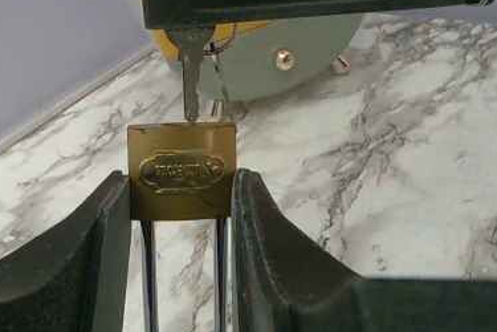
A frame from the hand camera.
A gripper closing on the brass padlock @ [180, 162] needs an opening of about 0.029m.
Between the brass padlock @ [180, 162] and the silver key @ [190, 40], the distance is 0.035m.
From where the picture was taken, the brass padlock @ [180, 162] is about 0.141m away.
